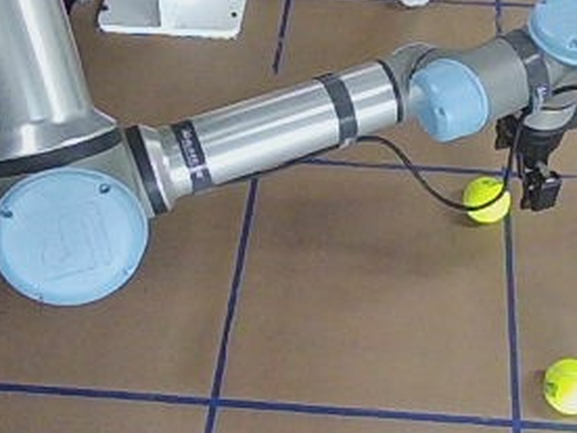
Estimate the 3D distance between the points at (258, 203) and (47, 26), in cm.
62.8
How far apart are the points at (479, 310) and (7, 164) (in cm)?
69.8
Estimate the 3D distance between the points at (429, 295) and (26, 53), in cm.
68.3
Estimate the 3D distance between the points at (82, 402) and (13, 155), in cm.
54.0
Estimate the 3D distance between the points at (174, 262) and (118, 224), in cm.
54.4
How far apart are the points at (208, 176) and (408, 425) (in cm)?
44.2
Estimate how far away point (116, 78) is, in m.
1.345
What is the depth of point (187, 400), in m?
1.023
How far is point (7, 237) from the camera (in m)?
0.587
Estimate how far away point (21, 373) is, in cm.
104.6
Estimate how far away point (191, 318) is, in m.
1.087
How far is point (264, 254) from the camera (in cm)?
115.1
